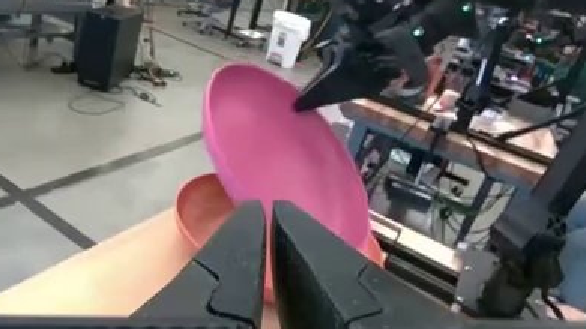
Estimate the true distance between the spot at pixel <5, 117> and the spot at pixel <328, 269>.
10.2 feet
Does the camera see the spot at pixel <436, 262> at a greater distance than the spot at pixel <143, 170>? (Y/N)
N
What distance separates the spot at pixel <63, 238> from the camera?
6.2 feet
Along the viewing direction, how far away is the spot at pixel <155, 105>?
11.7 feet
What is the distance between the camera and the spot at pixel <415, 215>?
9.5 feet
Which is the more distant of the spot at pixel <328, 269> and the spot at pixel <5, 117>?
The spot at pixel <5, 117>
How far does the spot at pixel <63, 238> sit from the spot at pixel <143, 170>?
2.6 feet
Distance from the spot at pixel <155, 105> to the spot at pixel <436, 262>?
10.0 feet
